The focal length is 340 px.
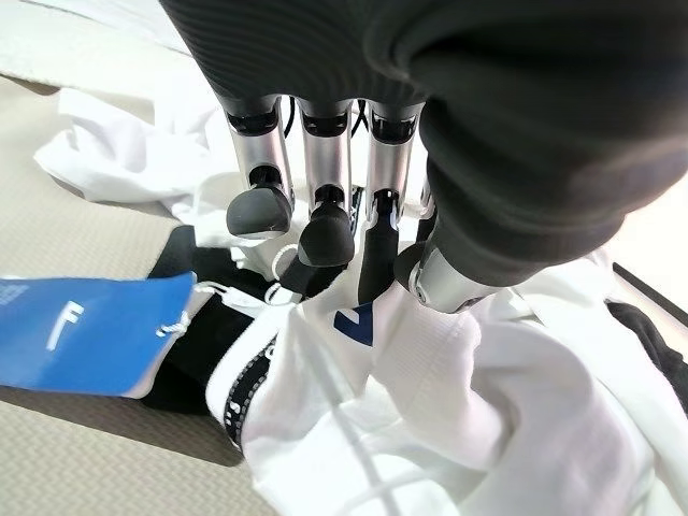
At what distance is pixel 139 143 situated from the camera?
21.9 centimetres

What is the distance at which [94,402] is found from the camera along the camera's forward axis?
0.124 meters

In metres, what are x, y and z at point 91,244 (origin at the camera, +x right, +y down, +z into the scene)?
(-0.138, -0.016, 0.173)

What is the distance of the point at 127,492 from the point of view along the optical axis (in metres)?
0.108

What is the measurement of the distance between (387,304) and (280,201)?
0.052 meters

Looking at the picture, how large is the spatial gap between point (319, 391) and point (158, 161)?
19.3 centimetres

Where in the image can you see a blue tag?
(86, 334)

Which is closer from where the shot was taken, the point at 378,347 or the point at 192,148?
the point at 378,347

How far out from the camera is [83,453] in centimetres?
11.0

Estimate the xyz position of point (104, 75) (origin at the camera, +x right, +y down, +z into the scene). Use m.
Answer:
(-0.286, -0.228, 0.375)

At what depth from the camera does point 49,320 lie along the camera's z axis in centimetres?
13.1

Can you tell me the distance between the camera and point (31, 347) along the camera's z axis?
0.407ft

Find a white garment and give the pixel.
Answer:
(452, 398)

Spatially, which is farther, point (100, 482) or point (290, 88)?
point (100, 482)

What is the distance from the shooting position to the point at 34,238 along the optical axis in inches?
6.41

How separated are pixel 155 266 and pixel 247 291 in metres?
0.054

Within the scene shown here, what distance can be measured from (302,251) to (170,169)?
0.154 m

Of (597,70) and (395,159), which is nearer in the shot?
(597,70)

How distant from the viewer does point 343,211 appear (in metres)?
0.130
